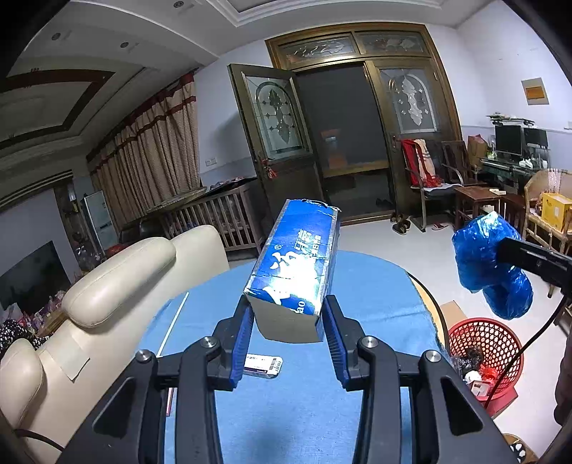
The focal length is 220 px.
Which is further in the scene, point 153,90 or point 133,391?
point 153,90

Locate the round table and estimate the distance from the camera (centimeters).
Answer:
(357, 285), 56.1 centimeters

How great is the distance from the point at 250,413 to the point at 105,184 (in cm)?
460.9

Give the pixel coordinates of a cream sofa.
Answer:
(107, 285)

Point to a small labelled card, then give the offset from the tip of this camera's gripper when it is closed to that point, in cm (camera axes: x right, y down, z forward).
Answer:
[262, 364], offset (-4.5, 19.5, 24.6)

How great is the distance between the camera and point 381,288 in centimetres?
51.8

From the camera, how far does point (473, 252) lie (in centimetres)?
14.2

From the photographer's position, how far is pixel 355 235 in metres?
2.394

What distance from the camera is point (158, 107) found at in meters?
2.375

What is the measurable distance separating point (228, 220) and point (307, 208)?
2.225 meters

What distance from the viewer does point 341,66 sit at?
78.47 inches

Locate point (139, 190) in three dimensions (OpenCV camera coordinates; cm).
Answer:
(-245.4, -92.3, 300.9)

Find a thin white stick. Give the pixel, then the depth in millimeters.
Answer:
(173, 322), 593 millimeters

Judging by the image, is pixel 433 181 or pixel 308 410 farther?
pixel 433 181

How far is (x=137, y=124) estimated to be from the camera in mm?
2513

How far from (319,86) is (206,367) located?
9.658ft

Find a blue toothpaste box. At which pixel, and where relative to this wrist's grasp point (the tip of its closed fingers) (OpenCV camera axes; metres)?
(296, 268), offset (0.006, -0.022, -0.009)

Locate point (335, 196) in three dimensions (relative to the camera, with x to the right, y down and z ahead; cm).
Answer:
(65.3, -65.3, 279.1)

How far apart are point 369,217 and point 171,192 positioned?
2874mm

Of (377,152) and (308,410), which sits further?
(377,152)

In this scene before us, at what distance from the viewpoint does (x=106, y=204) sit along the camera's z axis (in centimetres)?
317.9

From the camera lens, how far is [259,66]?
1719 mm

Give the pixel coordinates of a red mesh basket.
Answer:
[488,353]
